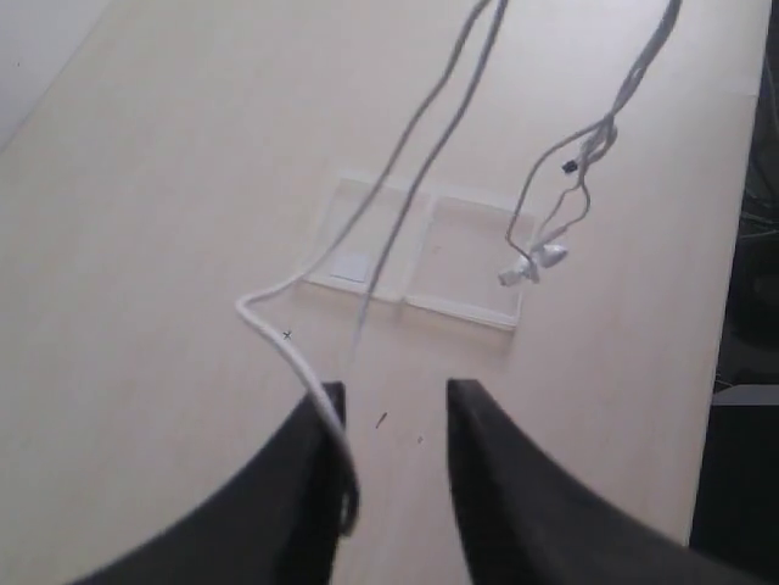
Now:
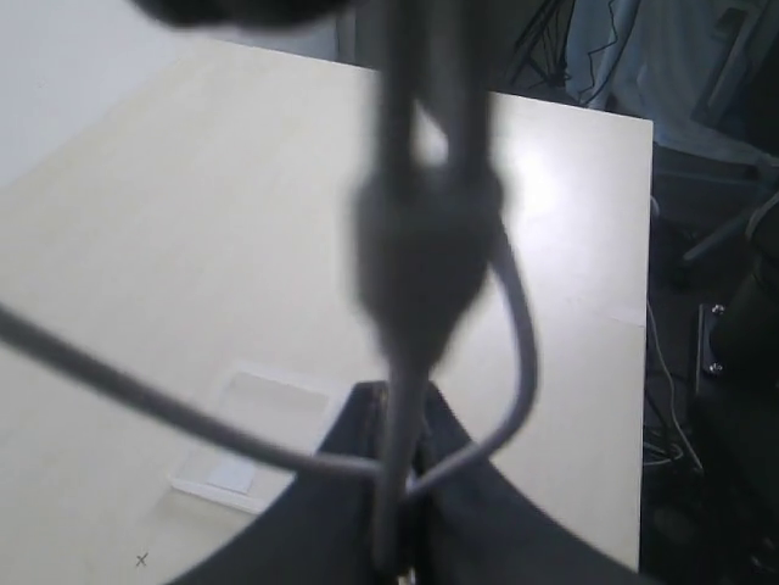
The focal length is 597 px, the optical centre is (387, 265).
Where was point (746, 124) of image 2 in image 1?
out of view
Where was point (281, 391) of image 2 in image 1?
[384, 194]
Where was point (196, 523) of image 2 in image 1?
[326, 306]
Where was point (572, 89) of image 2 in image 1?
out of view
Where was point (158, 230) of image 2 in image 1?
[246, 44]
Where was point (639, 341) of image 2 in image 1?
[750, 114]
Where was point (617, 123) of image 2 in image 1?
out of view
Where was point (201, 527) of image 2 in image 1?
[331, 309]
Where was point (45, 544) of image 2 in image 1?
[211, 326]
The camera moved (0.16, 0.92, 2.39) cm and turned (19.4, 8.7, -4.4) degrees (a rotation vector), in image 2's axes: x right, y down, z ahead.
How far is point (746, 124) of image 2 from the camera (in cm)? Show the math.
Same point in image 1: out of view, so can't triangulate
Depth ≈ 154.0 cm
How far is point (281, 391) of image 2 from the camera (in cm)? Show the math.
Same point in image 1: (384, 194)
Lens distortion: small
With the camera's turn undone = (384, 194) rotated by (-19.4, -8.7, 4.4) degrees = (289, 396)
Disparity in x = 289 - 281 = 8 px, too small to triangulate
Depth ≈ 50.2 cm
